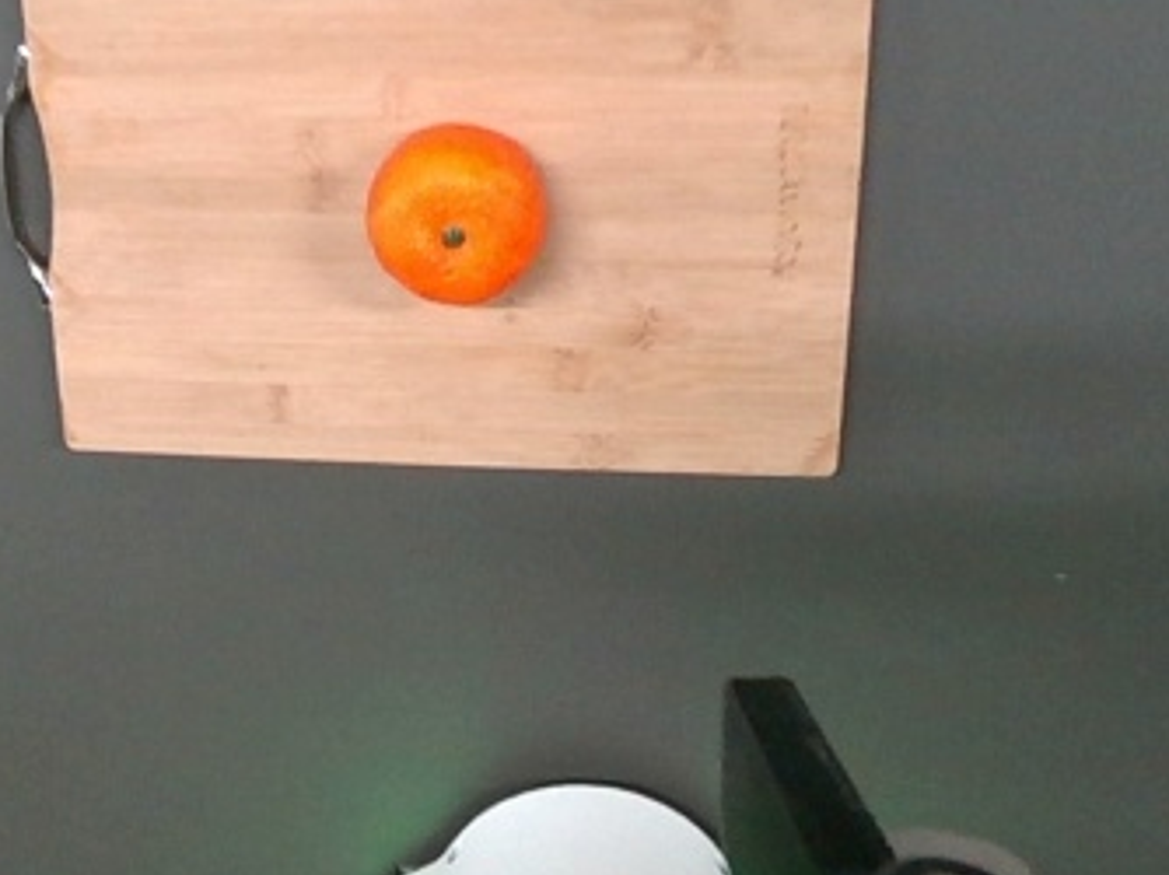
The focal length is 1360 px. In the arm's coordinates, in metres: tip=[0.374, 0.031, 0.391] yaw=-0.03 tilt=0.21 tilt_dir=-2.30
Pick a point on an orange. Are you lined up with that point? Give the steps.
Orange: pixel (456, 197)
Spot straight below the gripper: (511, 202)
Offset right in the picture ≈ -0.019 m
Offset up in the picture ≈ 0.002 m
Picture right, in the arm's axes = (cos(yaw), sin(yaw)) = (cos(-0.03), sin(-0.03)) = (1.000, -0.030)
Picture up, in the arm's axes = (-sin(yaw), cos(yaw)) = (0.030, 1.000)
Move = offset right * picture right + offset up * picture up = -0.019 * (1.000, -0.030) + 0.002 * (0.030, 1.000) = (-0.019, 0.003) m
Goal = tip + move = (0.374, 0.031) + (-0.019, 0.003) = (0.355, 0.034) m
Distance to move = sqrt((-0.019)^2 + 0.003^2) = 0.019 m
Lined up (within 0.02 m)? 0.019 < 0.02, so yes
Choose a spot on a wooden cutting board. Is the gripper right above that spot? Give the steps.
Wooden cutting board: pixel (239, 47)
Spot straight below the gripper: (511, 202)
Offset right in the picture ≈ -0.110 m
Offset up in the picture ≈ 0.052 m
Picture right, in the arm's axes = (cos(yaw), sin(yaw)) = (cos(-0.03), sin(-0.03)) = (1.000, -0.030)
Picture up, in the arm's axes = (-sin(yaw), cos(yaw)) = (0.030, 1.000)
Move = offset right * picture right + offset up * picture up = -0.110 * (1.000, -0.030) + 0.052 * (0.030, 1.000) = (-0.108, 0.055) m
Goal = tip + move = (0.374, 0.031) + (-0.108, 0.055) = (0.266, 0.086) m
Distance to move = sqrt((-0.108)^2 + 0.055^2) = 0.121 m
Lined up (within 0.02 m)? 0.121 >= 0.02, so no
